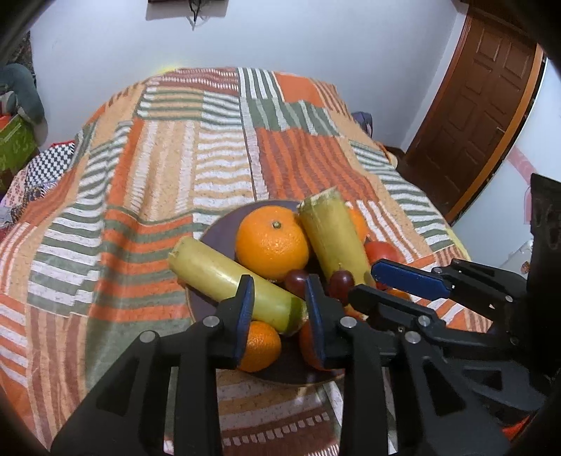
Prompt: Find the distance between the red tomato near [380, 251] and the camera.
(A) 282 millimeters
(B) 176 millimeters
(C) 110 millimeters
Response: B

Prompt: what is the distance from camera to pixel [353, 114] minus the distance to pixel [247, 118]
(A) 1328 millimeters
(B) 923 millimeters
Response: B

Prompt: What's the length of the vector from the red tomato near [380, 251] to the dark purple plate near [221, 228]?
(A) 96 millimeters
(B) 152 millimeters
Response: B

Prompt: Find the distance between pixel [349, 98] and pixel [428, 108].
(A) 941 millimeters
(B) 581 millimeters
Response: A

